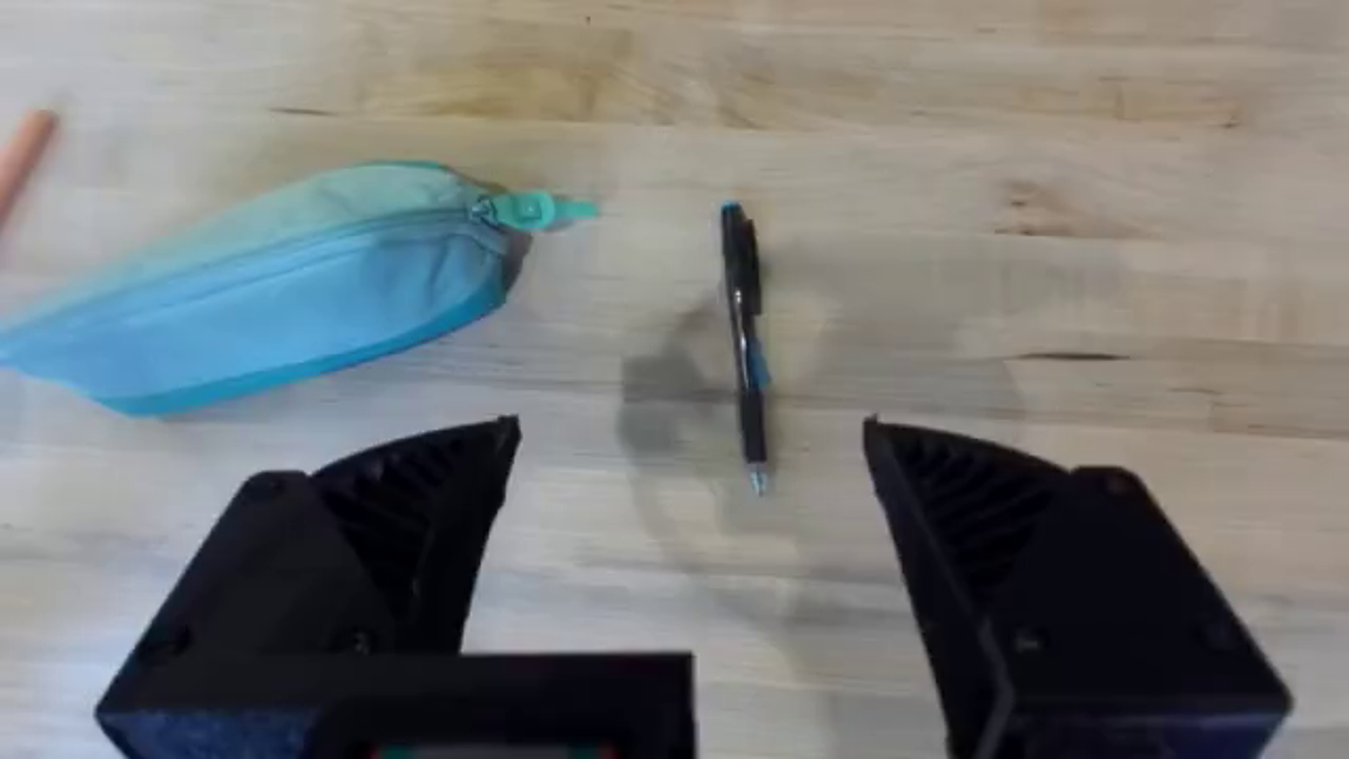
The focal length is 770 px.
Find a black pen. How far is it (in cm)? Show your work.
Pixel: (743, 344)
Opposite edges: (736, 202), (758, 490)
Size in pixels = √((758 − 736)² + (490 − 202)²) = 289 px
True size ≈ 14.5 cm
Distance from the camera = focal length × true size / size in pixels = 770 × 14.5 / 289 = 38.6 cm
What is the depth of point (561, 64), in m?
0.387
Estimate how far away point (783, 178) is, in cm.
38.4
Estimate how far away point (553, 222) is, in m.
0.393
